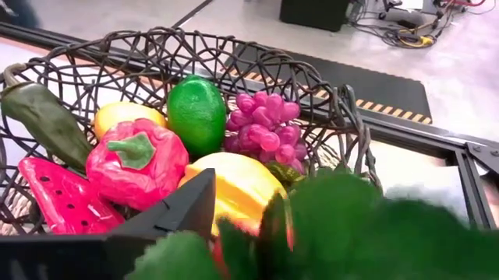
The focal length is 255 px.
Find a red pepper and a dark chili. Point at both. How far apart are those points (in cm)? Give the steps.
Red pepper: pixel (136, 165), depth ≈ 19.1 cm
Dark chili: pixel (45, 121), depth ≈ 20.7 cm
Offset across the image ≈ 9.0 cm
Depth offset = 20.7 - 19.1 = 1.6 cm
Total distance = sqrt(offset across the image^2 + depth offset^2) = sqrt(9.0^2 + 1.6^2) = 9.1 cm
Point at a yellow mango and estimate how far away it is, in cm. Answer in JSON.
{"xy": [234, 182], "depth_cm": 19.6}
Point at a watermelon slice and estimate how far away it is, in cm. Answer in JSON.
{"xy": [60, 203], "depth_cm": 19.0}
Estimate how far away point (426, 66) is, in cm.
212.3
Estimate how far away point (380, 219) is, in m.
0.065
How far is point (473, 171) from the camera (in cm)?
30.0
